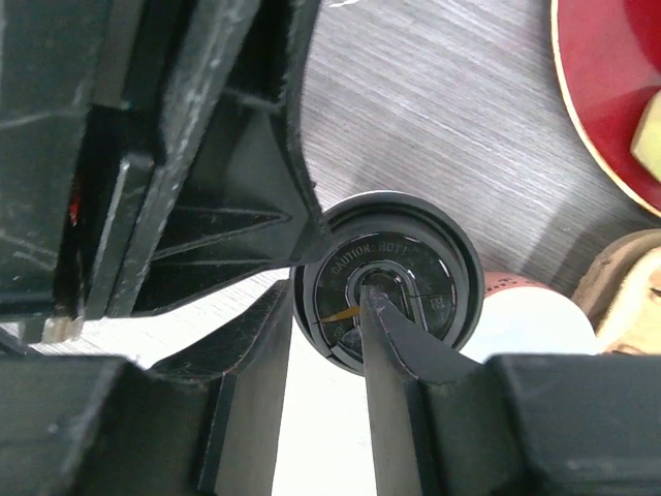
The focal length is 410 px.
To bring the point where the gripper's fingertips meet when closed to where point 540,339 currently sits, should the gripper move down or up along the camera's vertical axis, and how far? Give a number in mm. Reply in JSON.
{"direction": "down", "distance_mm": 31}

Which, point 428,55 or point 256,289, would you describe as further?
point 256,289

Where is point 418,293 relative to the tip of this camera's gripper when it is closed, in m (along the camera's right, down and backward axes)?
(0.040, 0.002, -0.025)

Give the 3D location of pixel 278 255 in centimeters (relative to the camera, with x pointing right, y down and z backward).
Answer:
(-1.8, 0.3, -13.8)

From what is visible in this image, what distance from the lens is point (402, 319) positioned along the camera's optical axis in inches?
4.17

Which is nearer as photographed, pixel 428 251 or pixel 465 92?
pixel 428 251

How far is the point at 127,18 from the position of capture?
0.197 ft

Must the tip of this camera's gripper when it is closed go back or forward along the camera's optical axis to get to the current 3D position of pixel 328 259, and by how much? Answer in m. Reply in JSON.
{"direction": "forward", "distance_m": 0.030}

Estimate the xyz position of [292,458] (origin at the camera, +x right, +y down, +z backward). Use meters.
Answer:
(-0.033, 0.175, -0.333)

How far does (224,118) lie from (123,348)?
0.321 meters

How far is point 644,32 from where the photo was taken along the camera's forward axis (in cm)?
24.7

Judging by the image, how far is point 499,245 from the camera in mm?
283

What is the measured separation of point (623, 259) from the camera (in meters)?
0.220

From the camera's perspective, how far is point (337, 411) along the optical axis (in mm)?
321

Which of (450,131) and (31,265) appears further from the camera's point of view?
(450,131)

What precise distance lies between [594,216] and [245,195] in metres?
0.257

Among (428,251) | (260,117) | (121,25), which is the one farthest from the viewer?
(428,251)

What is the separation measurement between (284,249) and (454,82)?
0.663ft

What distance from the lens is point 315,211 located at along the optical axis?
12.9cm

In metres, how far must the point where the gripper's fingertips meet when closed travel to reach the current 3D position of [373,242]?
0.039

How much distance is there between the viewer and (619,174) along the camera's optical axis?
0.243 m

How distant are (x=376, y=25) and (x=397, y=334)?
0.250 m

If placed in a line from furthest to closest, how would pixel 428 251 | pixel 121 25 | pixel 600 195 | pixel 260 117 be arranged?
pixel 600 195, pixel 428 251, pixel 260 117, pixel 121 25

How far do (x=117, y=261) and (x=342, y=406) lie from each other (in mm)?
271

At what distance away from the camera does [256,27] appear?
0.234ft

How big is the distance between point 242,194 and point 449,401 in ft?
0.259

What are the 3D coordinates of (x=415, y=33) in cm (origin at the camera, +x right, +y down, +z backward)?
(5.7, -14.5, -27.2)
